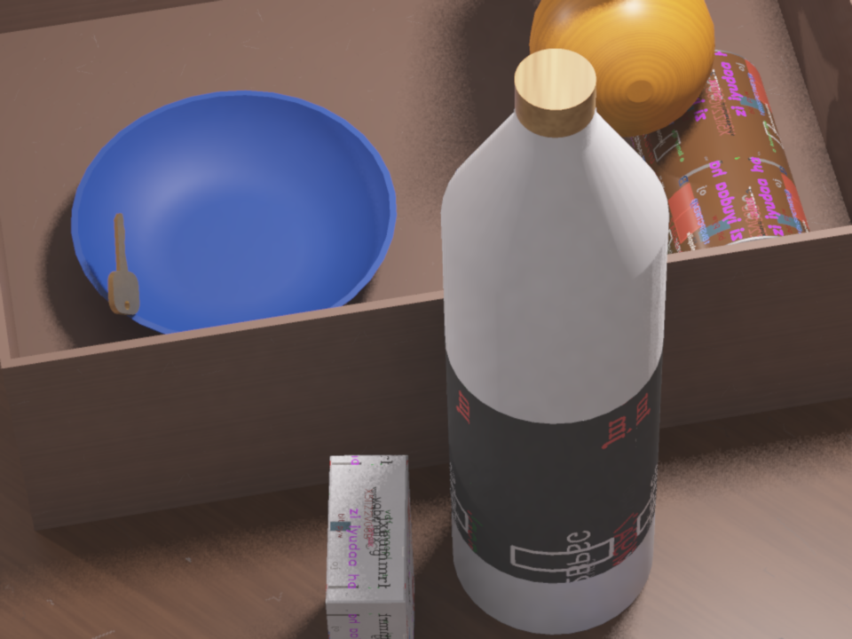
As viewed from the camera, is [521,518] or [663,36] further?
[663,36]

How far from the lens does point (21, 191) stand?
5.482ft

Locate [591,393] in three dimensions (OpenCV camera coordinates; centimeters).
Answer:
(6.5, 2.9, 138.0)

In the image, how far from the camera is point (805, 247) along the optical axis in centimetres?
149.4

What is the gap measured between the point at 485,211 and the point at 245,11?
17.20 inches

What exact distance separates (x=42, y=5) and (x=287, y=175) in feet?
0.527

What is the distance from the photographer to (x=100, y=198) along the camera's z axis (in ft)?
5.376

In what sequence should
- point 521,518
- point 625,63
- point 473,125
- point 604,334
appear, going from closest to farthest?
point 604,334 < point 521,518 < point 625,63 < point 473,125

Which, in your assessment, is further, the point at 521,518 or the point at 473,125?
the point at 473,125

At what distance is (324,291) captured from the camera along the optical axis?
161.9 centimetres

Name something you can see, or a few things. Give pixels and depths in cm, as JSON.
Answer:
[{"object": "box", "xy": [369, 548], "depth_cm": 142.5}, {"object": "key", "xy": [122, 278], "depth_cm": 157.6}]

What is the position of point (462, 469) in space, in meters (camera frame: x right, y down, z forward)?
(0.015, 0.062, 1.456)

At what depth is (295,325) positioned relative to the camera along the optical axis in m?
1.473

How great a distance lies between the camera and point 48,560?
154.6 centimetres

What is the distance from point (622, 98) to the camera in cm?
156.0

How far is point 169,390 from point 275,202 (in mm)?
189

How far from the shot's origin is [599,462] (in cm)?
142.0

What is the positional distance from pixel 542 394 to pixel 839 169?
1.078 ft
